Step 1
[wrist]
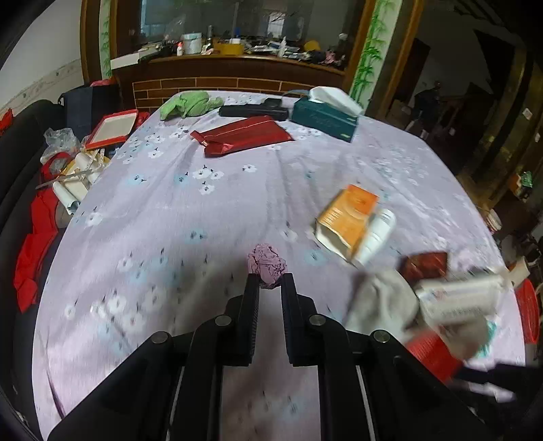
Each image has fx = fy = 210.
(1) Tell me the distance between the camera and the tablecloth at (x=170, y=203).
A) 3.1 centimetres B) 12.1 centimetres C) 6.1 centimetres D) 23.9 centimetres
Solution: D
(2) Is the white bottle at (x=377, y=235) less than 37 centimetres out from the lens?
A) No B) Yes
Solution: B
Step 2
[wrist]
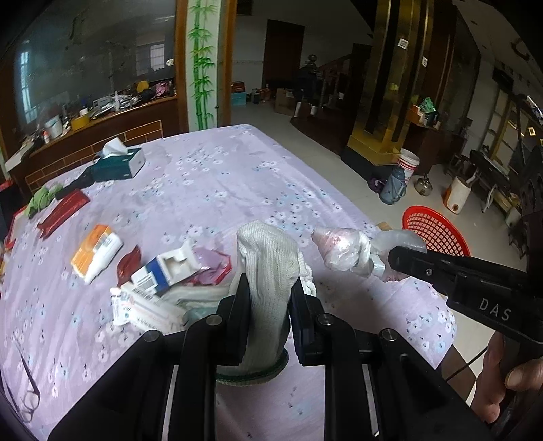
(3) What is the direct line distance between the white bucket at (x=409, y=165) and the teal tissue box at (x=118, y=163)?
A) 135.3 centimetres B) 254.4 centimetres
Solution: B
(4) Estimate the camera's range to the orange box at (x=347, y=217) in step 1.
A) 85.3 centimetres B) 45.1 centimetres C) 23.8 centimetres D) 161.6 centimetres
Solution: C
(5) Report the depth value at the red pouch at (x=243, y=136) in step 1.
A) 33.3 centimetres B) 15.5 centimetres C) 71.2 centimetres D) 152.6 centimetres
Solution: A
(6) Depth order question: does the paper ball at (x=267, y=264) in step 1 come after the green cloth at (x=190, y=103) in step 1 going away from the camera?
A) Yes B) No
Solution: B
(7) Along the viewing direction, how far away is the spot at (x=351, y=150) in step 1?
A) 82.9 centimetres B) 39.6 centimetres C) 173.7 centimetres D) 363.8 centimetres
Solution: B
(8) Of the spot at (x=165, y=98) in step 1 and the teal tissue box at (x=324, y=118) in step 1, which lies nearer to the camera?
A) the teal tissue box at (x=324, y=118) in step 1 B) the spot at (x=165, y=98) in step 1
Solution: A
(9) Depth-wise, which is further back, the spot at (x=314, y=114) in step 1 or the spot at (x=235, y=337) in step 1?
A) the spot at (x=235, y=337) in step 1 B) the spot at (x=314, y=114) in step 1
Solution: B
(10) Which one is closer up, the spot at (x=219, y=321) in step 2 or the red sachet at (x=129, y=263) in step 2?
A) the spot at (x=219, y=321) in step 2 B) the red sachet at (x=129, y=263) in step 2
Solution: A
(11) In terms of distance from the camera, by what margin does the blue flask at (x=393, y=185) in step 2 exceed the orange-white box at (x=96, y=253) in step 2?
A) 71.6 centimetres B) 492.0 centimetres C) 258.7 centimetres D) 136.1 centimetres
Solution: D
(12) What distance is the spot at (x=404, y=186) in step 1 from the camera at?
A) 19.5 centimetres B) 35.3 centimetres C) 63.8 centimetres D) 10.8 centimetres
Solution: B
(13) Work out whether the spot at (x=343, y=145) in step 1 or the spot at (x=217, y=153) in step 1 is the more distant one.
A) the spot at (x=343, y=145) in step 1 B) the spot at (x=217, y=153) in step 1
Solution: A
